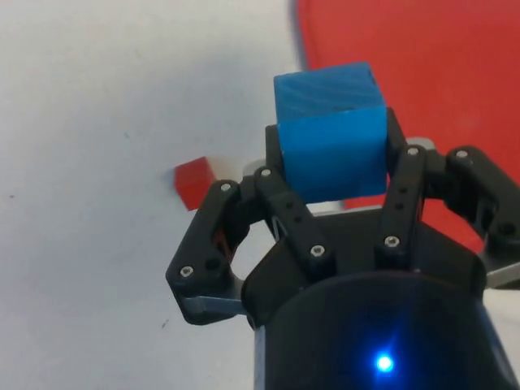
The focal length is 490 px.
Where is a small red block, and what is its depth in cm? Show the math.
Location: (193, 178)
Opposite edges: (176, 191), (213, 177)
Size in the image = √((213 − 176)² + (191 − 177)²) = 40 px
Real size ≈ 3.3 cm
Distance from the camera = focal length × real size / size in the image = 490 × 3.3 / 40 = 40.4 cm
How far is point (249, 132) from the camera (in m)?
0.415
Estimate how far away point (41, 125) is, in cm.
38.5
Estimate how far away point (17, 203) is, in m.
0.427
